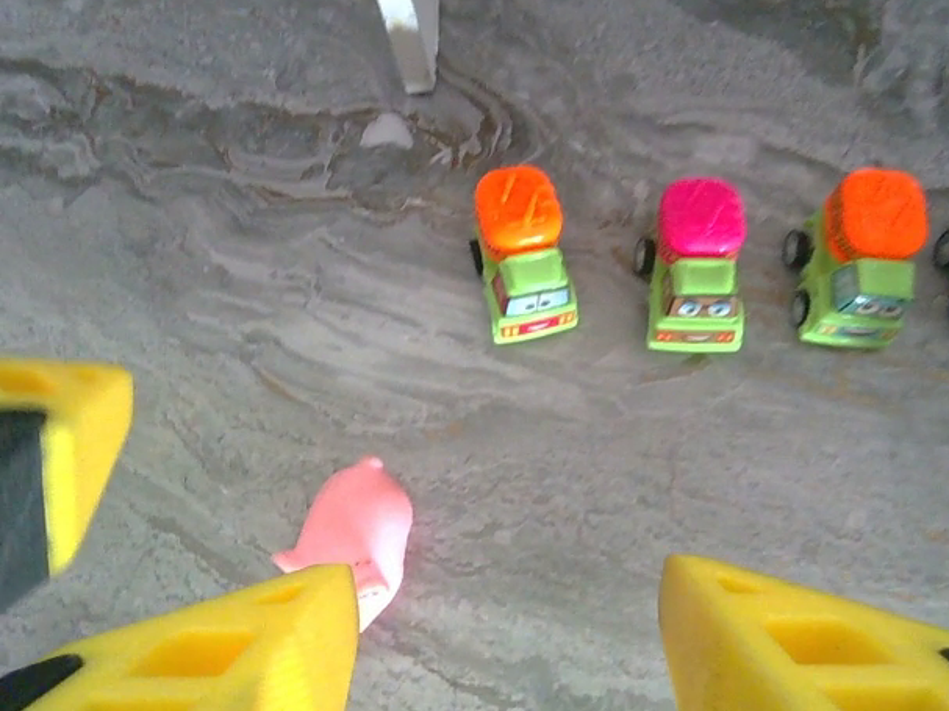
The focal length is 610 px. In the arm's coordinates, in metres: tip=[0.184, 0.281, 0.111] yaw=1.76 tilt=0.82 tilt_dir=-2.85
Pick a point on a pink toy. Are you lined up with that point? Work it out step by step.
Pink toy: at (360, 518)
Where the gripper would land if lowered vertically: (547, 593)
Gap right in the image ≈ -0.050 m
Gap up in the image ≈ 0.021 m
Image right, in the arm's axes = (cos(yaw), sin(yaw)) = (cos(1.76), sin(1.76)) = (-0.188, 0.982)
Image up, in the arm's axes = (-sin(yaw), cos(yaw)) = (-0.982, -0.188)
Move = gap right × image right + gap up × image up = -0.050 × (-0.188, 0.982) + 0.021 × (-0.982, -0.188) = (-0.011, -0.053) m
Goal = tip + move = (0.184, 0.281) + (-0.011, -0.053) = (0.173, 0.228) m
Distance to move = √((-0.011)² + (-0.053)²) = 0.054 m
Lined up (within 0.02 m)? 0.054 ≥ 0.02, so no
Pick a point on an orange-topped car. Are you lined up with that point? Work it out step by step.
Orange-topped car: at (529, 291)
Where the gripper would land if lowered vertically: (547, 593)
Gap right in the image ≈ 0.000 m
Gap up in the image ≈ 0.086 m
Image right, in the arm's axes = (cos(yaw), sin(yaw)) = (cos(1.76), sin(1.76)) = (-0.188, 0.982)
Image up, in the arm's axes = (-sin(yaw), cos(yaw)) = (-0.982, -0.188)
Move = gap right × image right + gap up × image up = 0.000 × (-0.188, 0.982) + 0.086 × (-0.982, -0.188) = (-0.084, -0.016) m
Goal = tip + move = (0.184, 0.281) + (-0.084, -0.016) = (0.100, 0.265) m
Distance to move = √((-0.084)² + (-0.016)²) = 0.086 m
Lined up (within 0.02 m)? 0.086 ≥ 0.02, so no
